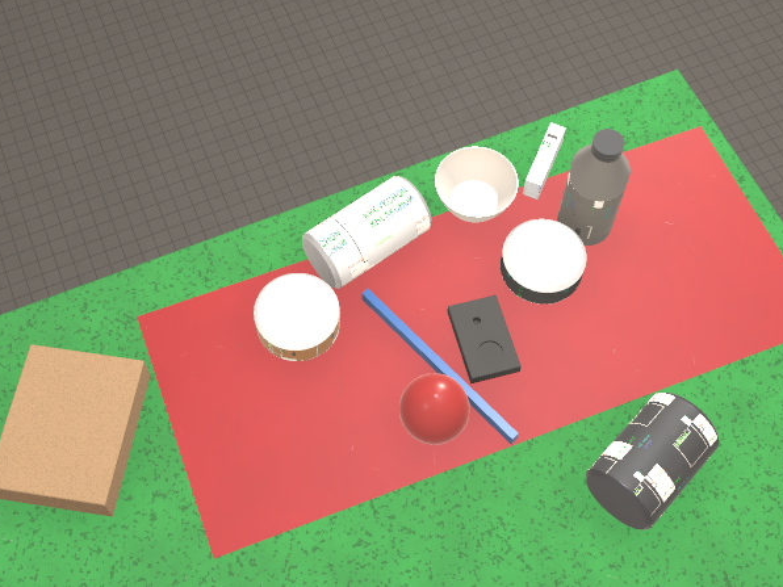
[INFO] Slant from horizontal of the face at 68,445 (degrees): 0
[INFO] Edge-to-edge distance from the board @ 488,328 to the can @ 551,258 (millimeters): 19
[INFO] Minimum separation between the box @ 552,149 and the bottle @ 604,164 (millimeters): 26
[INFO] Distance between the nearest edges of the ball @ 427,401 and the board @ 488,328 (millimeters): 25
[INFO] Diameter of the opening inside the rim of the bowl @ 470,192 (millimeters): 84
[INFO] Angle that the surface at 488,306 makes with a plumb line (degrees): 90
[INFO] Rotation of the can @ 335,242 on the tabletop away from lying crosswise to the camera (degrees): 37
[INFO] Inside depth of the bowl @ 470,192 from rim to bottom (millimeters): 39
